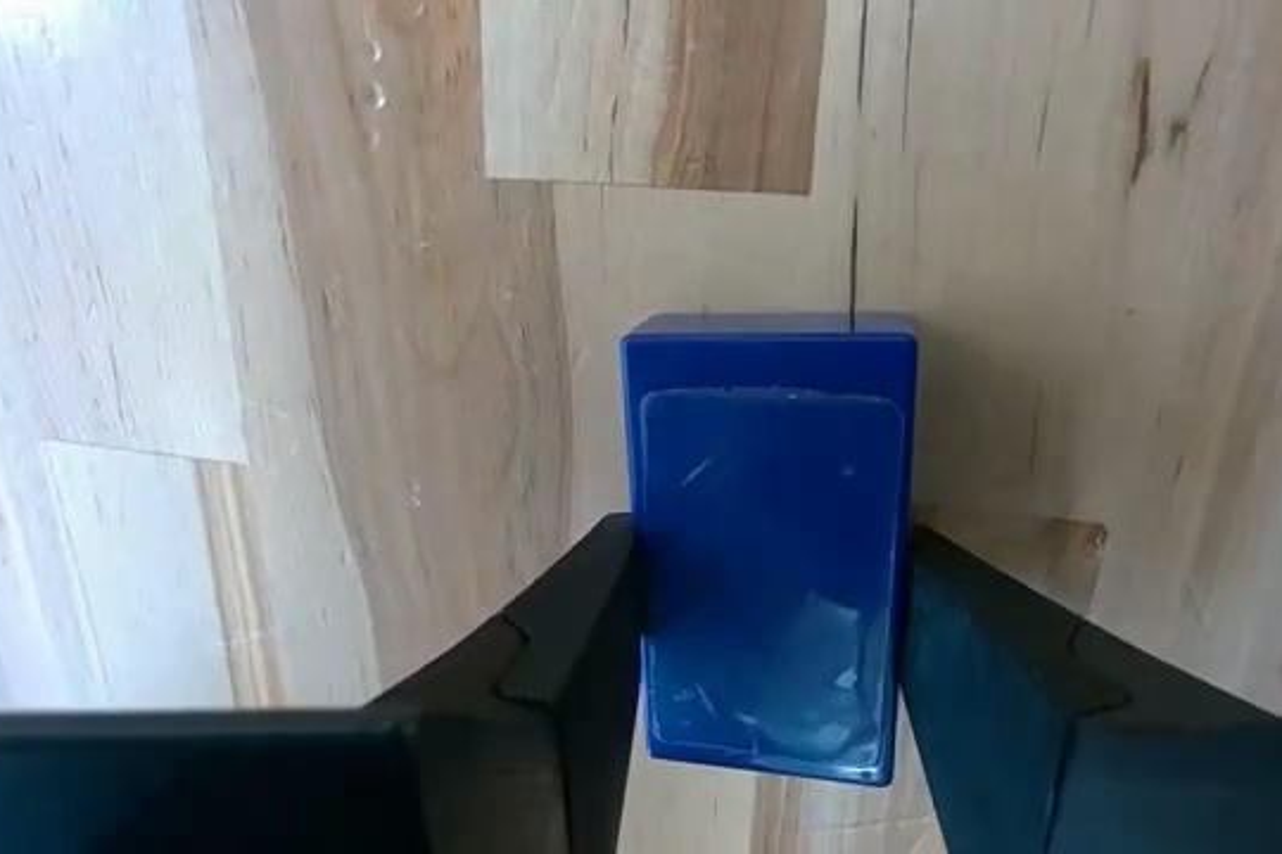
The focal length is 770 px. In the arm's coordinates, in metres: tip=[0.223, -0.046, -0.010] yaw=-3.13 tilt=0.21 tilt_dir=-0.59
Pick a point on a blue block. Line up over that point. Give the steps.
Blue block: pixel (770, 546)
Going straight down, the gripper lands at: (762, 566)
Error right in the image ≈ 0.002 m
Error up in the image ≈ 0.013 m
Image right, in the arm's axes = (cos(yaw), sin(yaw)) = (cos(-3.13), sin(-3.13)) = (-1.000, -0.012)
Image up, in the arm's axes = (-sin(yaw), cos(yaw)) = (0.012, -1.000)
Move = error right × image right + error up × image up = 0.002 × (-1.000, -0.012) + 0.013 × (0.012, -1.000) = (-0.002, -0.013) m
Goal = tip + move = (0.223, -0.046) + (-0.002, -0.013) = (0.221, -0.059) m
Distance to move = √((-0.002)² + (-0.013)²) = 0.013 m
Lined up before moving (within 0.02 m)? 0.013 < 0.02, so yes
